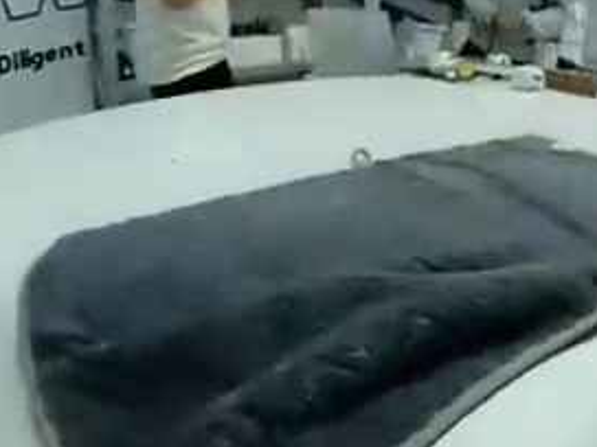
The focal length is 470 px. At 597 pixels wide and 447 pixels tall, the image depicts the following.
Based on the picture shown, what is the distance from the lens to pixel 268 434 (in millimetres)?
165

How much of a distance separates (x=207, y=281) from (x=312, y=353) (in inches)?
4.55

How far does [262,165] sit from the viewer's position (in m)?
0.525

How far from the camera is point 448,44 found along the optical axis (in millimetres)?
2985

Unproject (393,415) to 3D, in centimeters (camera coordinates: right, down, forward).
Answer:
(3.9, 8.0, 18.0)

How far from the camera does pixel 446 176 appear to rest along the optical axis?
1.545ft

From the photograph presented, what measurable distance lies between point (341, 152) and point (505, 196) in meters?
0.217

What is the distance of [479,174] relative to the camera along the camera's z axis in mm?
482

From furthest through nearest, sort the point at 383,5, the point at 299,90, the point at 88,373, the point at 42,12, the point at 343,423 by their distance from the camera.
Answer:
the point at 383,5 > the point at 42,12 > the point at 299,90 > the point at 88,373 > the point at 343,423

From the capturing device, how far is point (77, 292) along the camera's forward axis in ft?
0.908

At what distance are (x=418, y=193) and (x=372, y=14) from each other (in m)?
2.101

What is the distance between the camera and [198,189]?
45.7cm

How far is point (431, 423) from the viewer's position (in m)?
0.177

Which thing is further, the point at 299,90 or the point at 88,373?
the point at 299,90

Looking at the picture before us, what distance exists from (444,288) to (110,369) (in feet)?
0.557

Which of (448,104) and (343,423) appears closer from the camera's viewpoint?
(343,423)

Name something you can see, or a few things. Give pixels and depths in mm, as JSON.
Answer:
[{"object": "dark grey towel", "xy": [303, 318], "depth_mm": 215}]

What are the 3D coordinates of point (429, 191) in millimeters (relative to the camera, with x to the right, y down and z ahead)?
(123, -32, 430)
